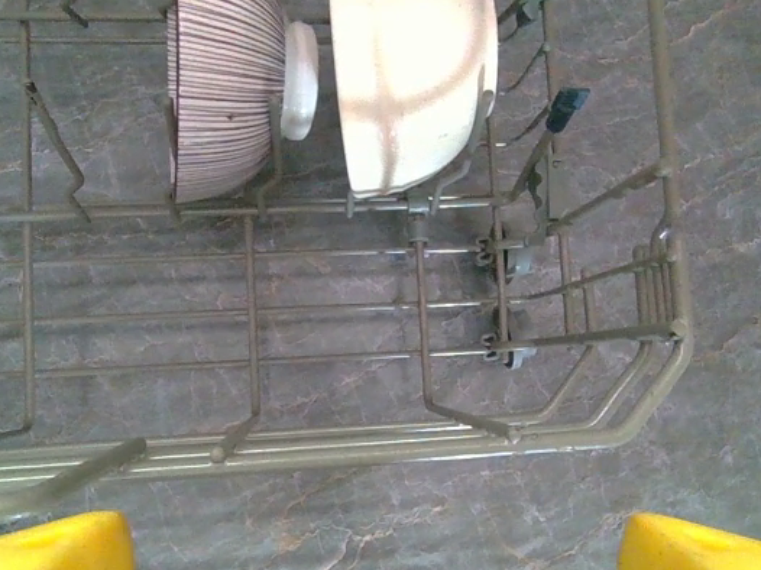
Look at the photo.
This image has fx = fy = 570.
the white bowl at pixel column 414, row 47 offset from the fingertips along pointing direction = 157 mm.
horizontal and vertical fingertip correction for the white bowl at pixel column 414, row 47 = 13 mm right / 75 mm up.
